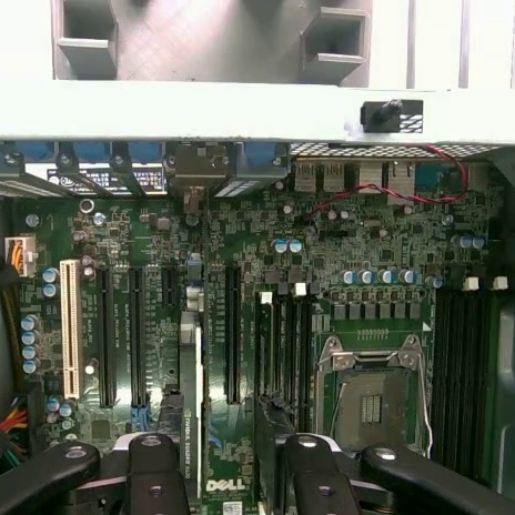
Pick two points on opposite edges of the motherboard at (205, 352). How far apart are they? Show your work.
True span ≈ 27.3 cm
Opposite edges: (28, 378), (434, 319)
Span in pixels = √((434 - 28)² + (378 - 319)²) = 410 px
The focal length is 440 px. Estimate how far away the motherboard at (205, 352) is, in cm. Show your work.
Distance from the camera = focal length × true span / span in pixels = 440 × 27.3 / 410 = 29.3 cm
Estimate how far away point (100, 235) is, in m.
0.277
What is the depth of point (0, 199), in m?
0.257
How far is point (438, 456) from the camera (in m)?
0.300
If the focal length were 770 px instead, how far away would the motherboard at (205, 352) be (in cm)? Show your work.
Distance from the camera = focal length × true span / span in pixels = 770 × 27.3 / 410 = 51.3 cm
